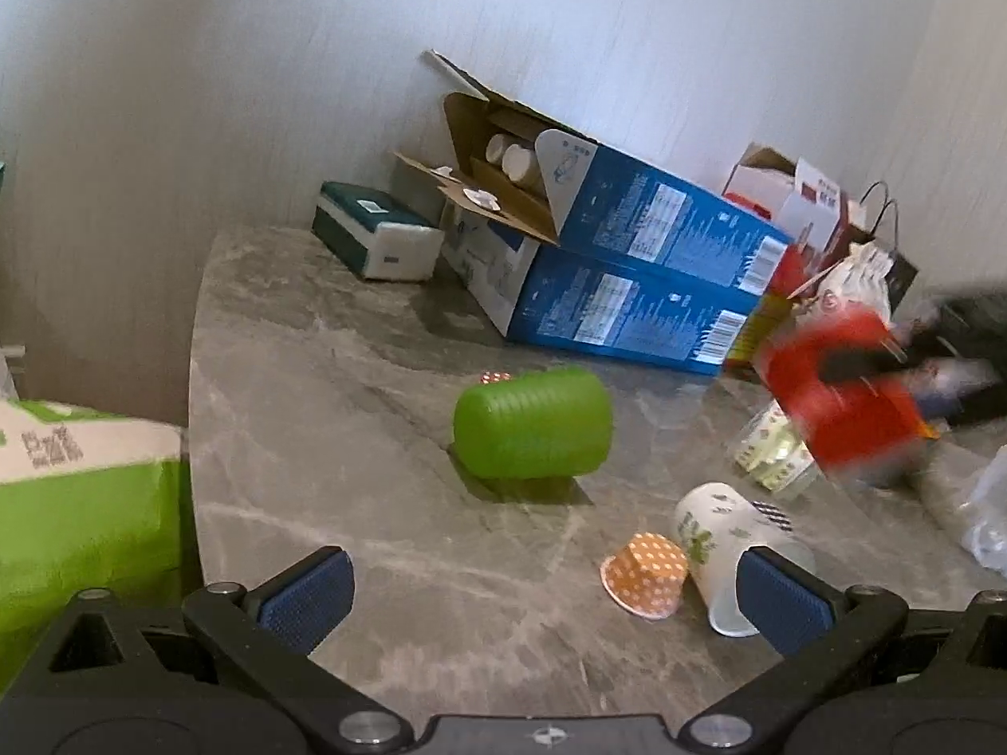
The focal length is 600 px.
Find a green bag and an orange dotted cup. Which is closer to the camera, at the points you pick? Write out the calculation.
Green bag: at (36, 503), depth ≈ 26.5 cm
Orange dotted cup: at (643, 575), depth ≈ 31.3 cm
Compare the depths: 26.5 < 31.3
Closer to the camera: green bag
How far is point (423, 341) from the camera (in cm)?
50.6
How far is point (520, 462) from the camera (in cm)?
36.0
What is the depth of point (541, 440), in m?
0.357
